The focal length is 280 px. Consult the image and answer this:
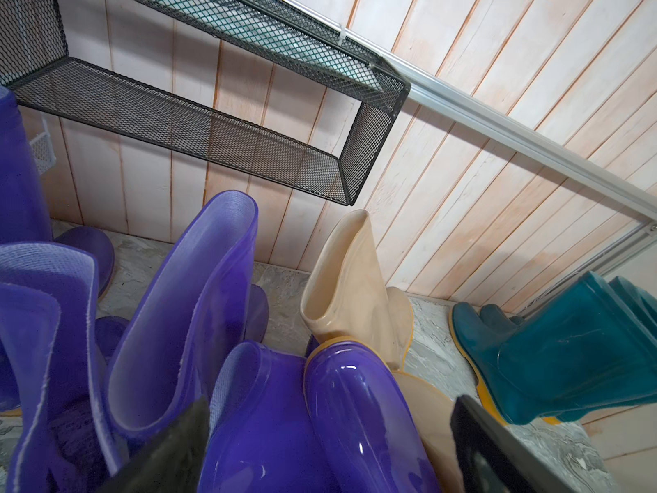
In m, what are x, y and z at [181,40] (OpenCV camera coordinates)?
(-0.175, -0.230, 0.336)

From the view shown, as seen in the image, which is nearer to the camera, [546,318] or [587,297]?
[587,297]

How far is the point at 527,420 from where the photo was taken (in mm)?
465

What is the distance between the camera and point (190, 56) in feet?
1.14

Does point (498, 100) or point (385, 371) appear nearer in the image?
point (385, 371)

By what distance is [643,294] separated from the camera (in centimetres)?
46.6

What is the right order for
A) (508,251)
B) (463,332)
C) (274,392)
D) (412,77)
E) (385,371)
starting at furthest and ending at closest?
1. (508,251)
2. (463,332)
3. (412,77)
4. (385,371)
5. (274,392)

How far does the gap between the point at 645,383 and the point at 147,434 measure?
1.790ft

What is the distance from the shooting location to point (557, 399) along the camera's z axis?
42.7 cm

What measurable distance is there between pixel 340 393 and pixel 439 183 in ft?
1.33

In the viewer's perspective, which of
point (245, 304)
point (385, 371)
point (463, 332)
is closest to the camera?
point (385, 371)

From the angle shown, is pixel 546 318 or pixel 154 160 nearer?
pixel 154 160

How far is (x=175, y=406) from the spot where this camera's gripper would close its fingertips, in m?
0.09

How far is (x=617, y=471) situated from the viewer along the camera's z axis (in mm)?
579

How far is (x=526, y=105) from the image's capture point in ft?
1.40

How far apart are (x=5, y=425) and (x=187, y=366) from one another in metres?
0.31

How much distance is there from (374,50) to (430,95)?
96 mm

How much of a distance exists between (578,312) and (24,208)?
67.9 centimetres

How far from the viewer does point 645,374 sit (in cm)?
34.7

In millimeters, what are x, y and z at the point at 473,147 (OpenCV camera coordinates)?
(244, -156, 465)

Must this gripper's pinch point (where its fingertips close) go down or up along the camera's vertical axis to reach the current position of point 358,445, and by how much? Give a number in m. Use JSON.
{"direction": "down", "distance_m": 0.096}

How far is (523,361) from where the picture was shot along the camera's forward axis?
1.554 ft

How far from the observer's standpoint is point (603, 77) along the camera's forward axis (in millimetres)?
407

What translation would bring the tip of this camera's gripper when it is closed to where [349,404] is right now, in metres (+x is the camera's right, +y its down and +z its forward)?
(0.016, 0.068, 0.128)

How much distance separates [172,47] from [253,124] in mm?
123

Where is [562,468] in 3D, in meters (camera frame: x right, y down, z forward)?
(0.432, 0.384, 0.495)

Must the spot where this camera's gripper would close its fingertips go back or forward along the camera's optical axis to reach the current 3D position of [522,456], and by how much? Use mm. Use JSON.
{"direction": "back", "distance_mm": 30}
